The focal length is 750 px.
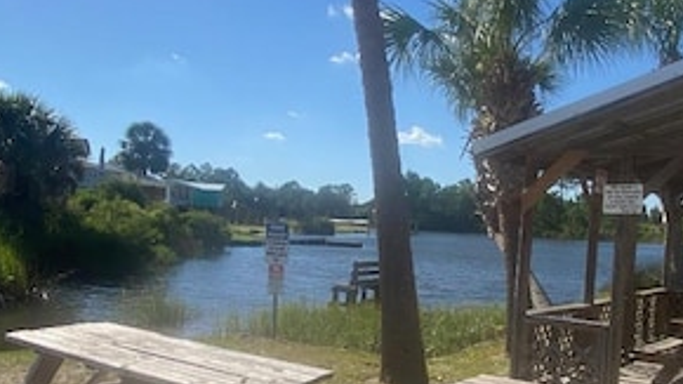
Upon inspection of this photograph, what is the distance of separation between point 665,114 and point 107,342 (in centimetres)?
475

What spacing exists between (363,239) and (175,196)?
19033 millimetres

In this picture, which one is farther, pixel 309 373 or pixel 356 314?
pixel 356 314

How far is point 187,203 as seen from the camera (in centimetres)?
5870

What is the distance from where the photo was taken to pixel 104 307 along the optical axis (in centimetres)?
1616

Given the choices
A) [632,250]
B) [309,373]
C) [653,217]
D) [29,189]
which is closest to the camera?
[309,373]

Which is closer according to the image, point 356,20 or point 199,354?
point 199,354

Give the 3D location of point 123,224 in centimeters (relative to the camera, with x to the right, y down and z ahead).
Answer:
(-777, 126, 2762)

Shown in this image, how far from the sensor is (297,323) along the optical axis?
11572 millimetres

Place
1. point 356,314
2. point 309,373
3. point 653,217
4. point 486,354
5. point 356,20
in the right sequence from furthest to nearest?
point 653,217
point 356,314
point 486,354
point 356,20
point 309,373

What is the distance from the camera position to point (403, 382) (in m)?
7.29

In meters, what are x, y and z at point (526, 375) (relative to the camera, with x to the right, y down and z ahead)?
(1.84, 1.83, 7.18)

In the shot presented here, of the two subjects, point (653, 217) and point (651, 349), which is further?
point (653, 217)

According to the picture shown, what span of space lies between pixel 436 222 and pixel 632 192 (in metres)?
72.5

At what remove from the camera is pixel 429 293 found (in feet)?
73.4

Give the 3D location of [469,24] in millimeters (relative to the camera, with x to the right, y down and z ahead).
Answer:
(2011, -2560, 11724)

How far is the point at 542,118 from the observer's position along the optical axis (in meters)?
6.41

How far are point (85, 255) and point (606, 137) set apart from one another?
20.6 m

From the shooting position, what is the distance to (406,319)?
7372mm

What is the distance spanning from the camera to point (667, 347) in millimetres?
7906

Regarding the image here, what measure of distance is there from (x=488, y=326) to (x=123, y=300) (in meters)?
8.49

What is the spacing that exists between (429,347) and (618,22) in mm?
5763

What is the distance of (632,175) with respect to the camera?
680 centimetres
